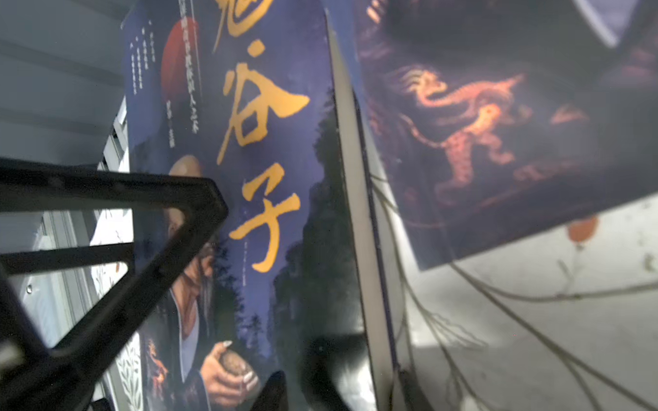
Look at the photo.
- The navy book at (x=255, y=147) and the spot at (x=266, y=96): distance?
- Approx. 1.6 cm.
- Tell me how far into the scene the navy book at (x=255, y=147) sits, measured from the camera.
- Approx. 11.0 cm.
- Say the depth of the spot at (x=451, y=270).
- Approx. 8.4 cm.
